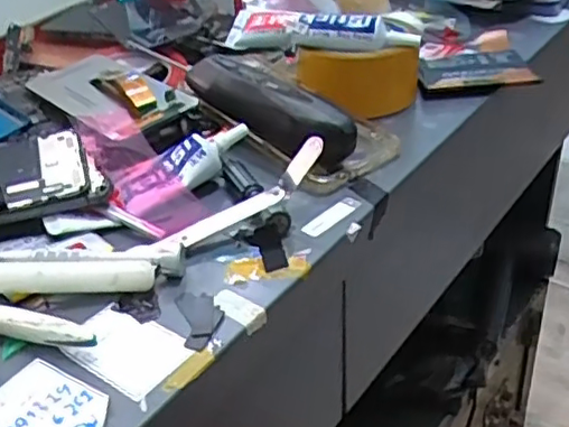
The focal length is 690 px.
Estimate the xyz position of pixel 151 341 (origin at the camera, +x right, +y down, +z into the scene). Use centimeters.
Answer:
(-6.4, 6.2, 33.1)

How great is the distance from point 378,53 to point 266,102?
0.093 m

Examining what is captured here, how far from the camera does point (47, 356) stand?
1.064 ft

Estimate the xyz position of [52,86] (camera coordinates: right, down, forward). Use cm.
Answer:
(-18.4, -10.0, 54.3)

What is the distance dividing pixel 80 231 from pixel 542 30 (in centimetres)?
47.4

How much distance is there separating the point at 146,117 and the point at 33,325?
0.646ft

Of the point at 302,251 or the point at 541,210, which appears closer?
the point at 302,251

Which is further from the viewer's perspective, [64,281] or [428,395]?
[428,395]

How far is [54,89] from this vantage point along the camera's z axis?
0.539 metres

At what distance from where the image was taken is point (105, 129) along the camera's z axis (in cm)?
46.8

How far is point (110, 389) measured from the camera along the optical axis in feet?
1.004

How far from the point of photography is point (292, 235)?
397 mm

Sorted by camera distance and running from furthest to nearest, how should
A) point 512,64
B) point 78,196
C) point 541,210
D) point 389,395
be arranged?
1. point 541,210
2. point 389,395
3. point 512,64
4. point 78,196

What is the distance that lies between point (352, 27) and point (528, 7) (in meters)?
0.260

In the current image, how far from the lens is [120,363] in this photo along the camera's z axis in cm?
31.8

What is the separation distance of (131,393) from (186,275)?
83 millimetres

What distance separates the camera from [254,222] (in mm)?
395

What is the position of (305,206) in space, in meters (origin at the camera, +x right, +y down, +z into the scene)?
(0.013, -0.004, 0.418)

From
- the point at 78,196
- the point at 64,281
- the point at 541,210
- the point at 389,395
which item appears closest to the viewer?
the point at 64,281

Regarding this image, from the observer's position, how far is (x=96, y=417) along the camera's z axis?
0.955 ft

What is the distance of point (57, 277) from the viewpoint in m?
0.351

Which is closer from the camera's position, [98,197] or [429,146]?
[98,197]

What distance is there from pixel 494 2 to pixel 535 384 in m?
0.780
